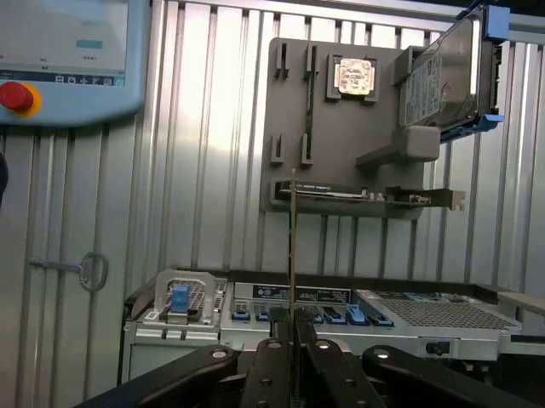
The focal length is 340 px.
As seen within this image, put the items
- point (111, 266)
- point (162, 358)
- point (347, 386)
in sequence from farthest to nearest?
point (111, 266), point (162, 358), point (347, 386)

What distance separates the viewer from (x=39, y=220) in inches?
15.83

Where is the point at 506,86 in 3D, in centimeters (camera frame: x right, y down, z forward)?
(31.7, -16.5, 44.7)

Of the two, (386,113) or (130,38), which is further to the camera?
(386,113)

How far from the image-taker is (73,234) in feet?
1.328

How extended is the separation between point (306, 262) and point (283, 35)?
291 millimetres

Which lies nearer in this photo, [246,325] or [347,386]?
[347,386]

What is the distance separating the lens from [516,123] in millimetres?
448

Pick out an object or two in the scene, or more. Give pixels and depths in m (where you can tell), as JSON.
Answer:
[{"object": "green ram stick", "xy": [293, 246]}, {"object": "red button", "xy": [17, 95], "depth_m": 0.345}, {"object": "fixture plate", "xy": [341, 162], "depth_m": 0.421}]

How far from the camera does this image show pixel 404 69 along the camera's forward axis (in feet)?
1.311

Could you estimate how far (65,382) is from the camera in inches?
16.04

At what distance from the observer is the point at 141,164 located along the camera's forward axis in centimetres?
41.1

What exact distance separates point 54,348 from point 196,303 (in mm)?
253

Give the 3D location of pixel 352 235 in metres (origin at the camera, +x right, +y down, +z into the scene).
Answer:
(0.105, 0.035, 0.432)

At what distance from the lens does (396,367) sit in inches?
3.67

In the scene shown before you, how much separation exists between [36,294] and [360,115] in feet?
1.501

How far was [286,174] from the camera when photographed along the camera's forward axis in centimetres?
41.4

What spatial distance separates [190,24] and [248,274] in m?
0.319
